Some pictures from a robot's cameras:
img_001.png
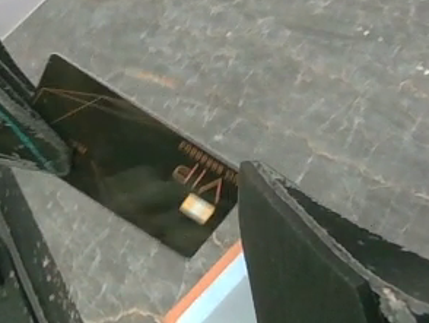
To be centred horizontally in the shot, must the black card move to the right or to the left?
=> right
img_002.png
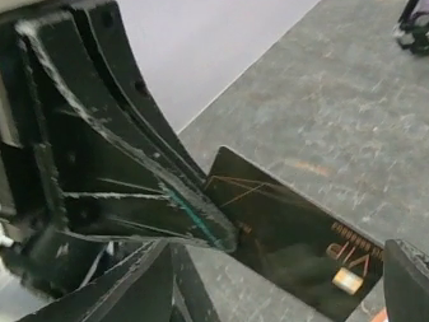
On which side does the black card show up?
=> right
